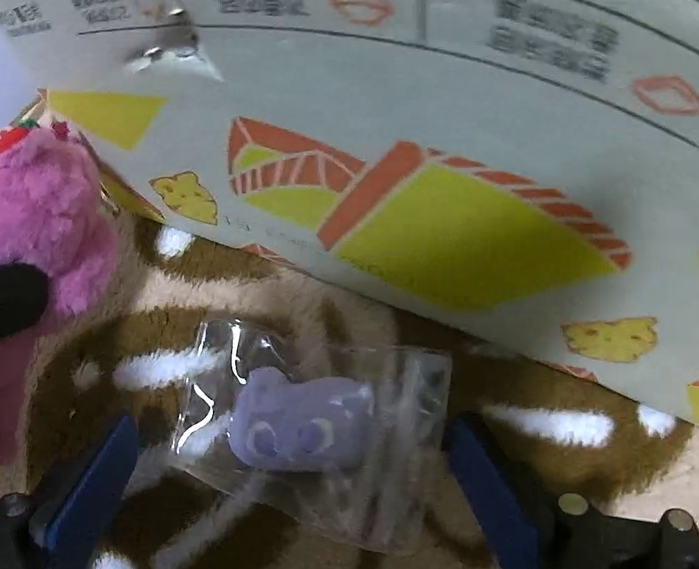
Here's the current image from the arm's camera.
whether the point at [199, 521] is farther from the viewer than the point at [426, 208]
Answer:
Yes
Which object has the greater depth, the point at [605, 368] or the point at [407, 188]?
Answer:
point at [605, 368]
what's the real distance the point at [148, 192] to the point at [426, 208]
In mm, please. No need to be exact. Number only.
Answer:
83
